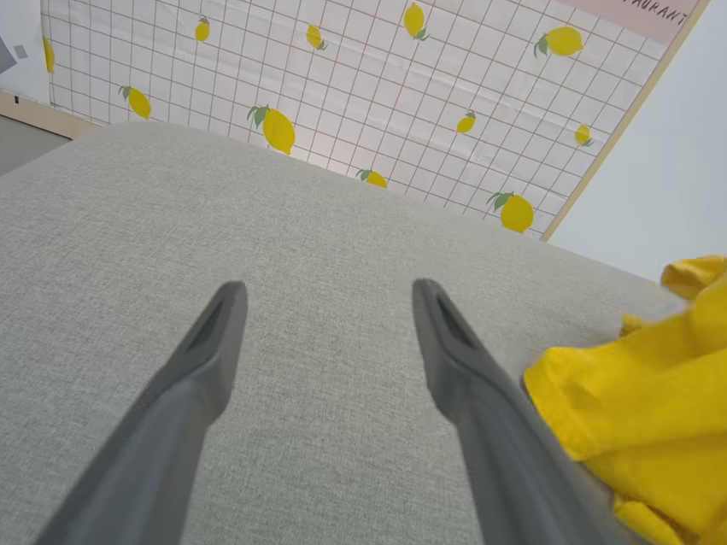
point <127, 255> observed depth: 0.246m
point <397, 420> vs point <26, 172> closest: point <397, 420>
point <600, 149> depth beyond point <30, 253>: 0.675m
